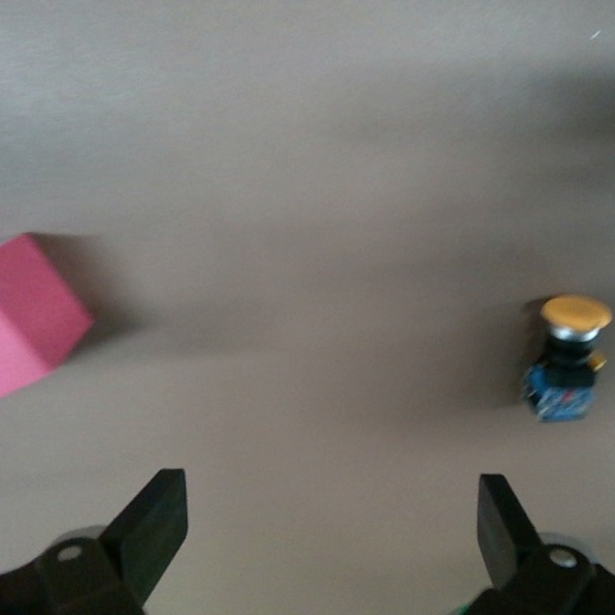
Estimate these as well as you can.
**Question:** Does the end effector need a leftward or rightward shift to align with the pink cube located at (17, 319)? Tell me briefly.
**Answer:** To line up with the pink cube located at (17, 319), the gripper must shift left.

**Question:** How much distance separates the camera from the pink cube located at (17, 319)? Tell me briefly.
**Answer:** The pink cube located at (17, 319) sits 0.225 metres from the camera.

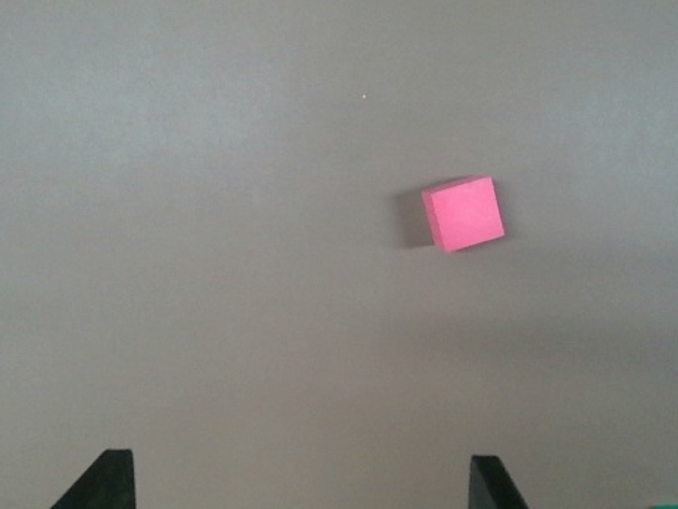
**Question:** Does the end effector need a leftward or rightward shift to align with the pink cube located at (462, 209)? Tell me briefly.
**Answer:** To line up with the pink cube located at (462, 209), the gripper must shift right.

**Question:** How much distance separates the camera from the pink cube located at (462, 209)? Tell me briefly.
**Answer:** The pink cube located at (462, 209) sits 0.544 metres from the camera.

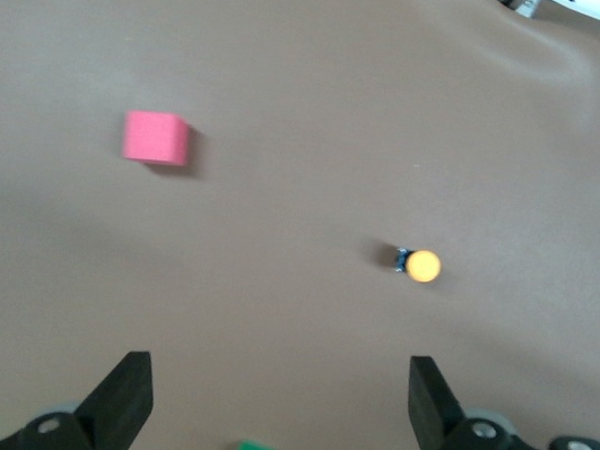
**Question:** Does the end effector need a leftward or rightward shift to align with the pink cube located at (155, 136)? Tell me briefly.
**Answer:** To line up with the pink cube located at (155, 136), the gripper must shift left.

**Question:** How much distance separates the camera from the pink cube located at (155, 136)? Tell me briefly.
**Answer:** The pink cube located at (155, 136) sits 0.538 metres from the camera.

